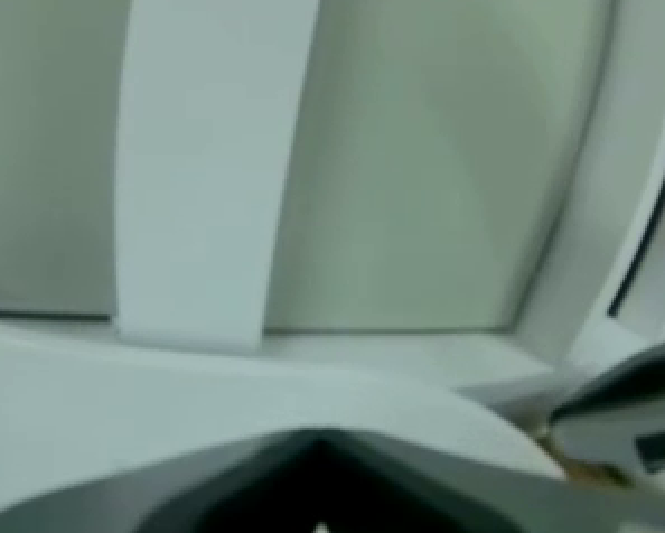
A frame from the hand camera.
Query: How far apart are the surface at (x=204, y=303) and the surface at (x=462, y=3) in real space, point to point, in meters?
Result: It comes to 0.694 meters.
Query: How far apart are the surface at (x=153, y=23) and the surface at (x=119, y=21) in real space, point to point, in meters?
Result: It comes to 0.171 meters.
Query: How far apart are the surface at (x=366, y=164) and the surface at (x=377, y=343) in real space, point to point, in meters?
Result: It comes to 0.396 meters.
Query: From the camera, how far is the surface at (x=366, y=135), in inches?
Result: Looks like 22.7 inches.
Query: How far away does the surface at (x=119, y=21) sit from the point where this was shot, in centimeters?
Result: That's 36.9 centimeters.
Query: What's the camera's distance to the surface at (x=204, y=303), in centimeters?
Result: The surface at (x=204, y=303) sits about 44.6 centimeters away.
